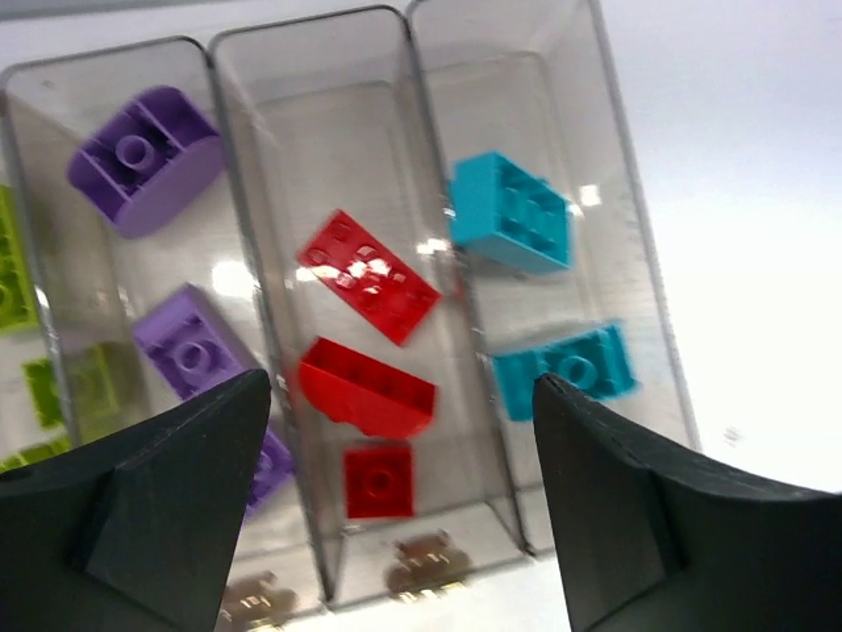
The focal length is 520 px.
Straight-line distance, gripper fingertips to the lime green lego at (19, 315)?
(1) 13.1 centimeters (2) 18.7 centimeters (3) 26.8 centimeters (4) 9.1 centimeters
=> (2) 18.7 centimeters
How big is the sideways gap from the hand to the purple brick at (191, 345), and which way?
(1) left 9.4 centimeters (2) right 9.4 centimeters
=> (1) left 9.4 centimeters
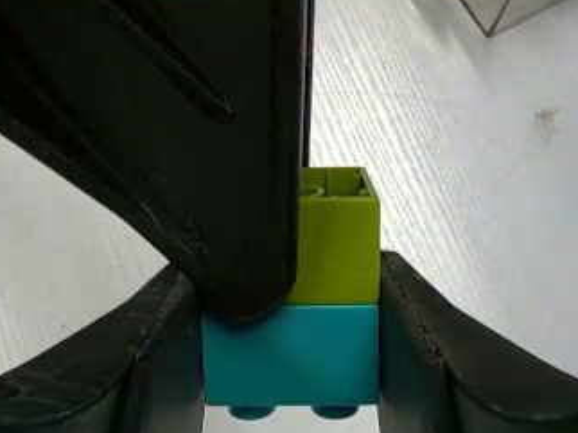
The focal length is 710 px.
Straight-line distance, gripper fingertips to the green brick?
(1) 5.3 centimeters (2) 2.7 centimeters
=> (2) 2.7 centimeters
